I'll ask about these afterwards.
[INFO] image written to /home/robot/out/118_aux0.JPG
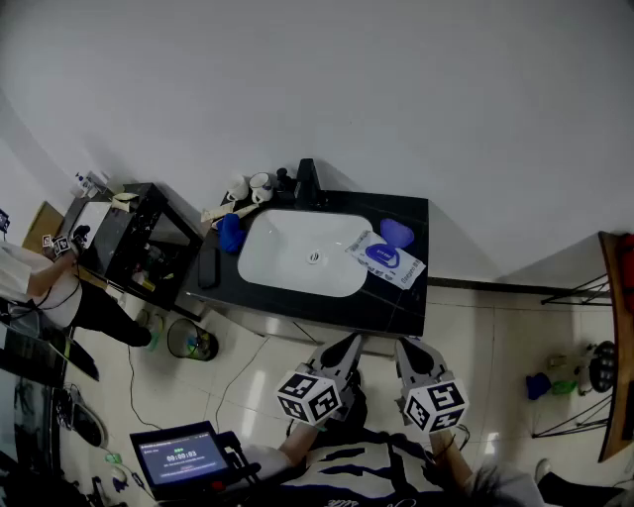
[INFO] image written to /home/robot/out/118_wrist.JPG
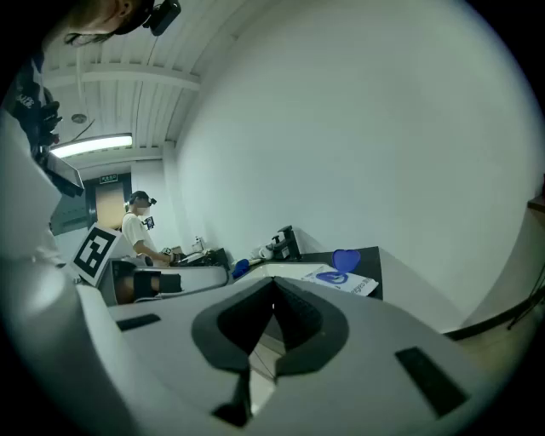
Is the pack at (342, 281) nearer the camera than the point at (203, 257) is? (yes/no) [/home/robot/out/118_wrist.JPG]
Yes.
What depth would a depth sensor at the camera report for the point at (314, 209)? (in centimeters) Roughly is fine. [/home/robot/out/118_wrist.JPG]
61 cm.
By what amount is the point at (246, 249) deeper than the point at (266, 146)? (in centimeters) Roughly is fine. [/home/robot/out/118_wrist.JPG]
31 cm.
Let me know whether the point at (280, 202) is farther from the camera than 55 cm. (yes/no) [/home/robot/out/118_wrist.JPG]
Yes.
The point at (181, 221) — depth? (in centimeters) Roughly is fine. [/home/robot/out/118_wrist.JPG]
190 cm.
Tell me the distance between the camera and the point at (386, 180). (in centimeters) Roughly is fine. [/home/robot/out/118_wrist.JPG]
40 cm.
